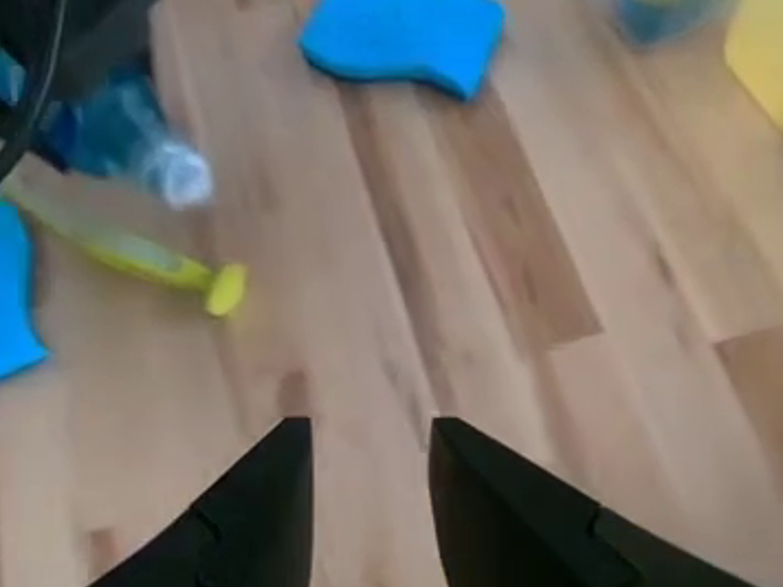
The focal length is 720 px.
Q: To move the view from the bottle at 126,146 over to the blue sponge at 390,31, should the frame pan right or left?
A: Right.
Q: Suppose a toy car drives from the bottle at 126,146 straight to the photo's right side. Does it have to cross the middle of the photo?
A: Yes.
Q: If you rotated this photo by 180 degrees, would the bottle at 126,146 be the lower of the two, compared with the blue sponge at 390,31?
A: No.
